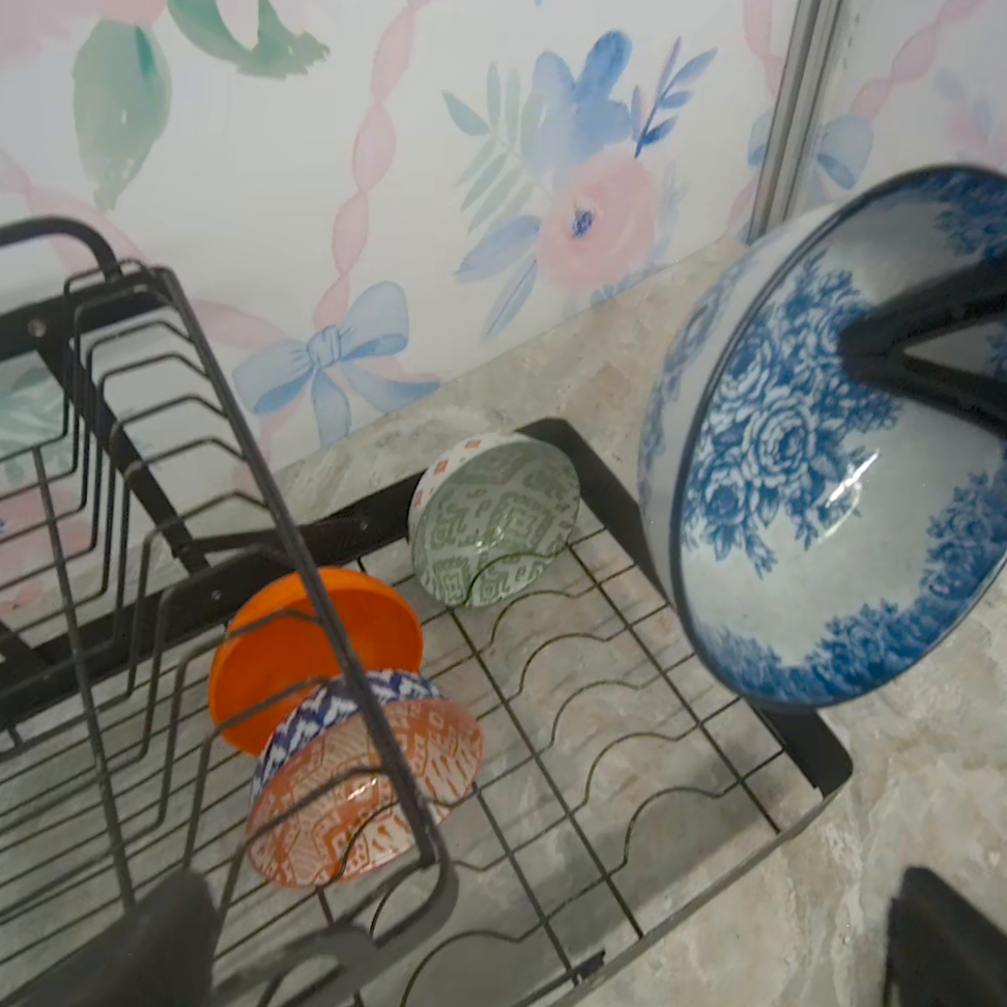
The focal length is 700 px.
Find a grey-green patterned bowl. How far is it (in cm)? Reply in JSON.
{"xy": [495, 523], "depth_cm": 48.8}
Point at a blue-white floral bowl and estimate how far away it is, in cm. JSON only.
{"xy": [833, 506], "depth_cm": 20.8}
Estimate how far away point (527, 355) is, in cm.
64.2
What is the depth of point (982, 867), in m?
0.38
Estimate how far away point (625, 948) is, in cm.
35.7
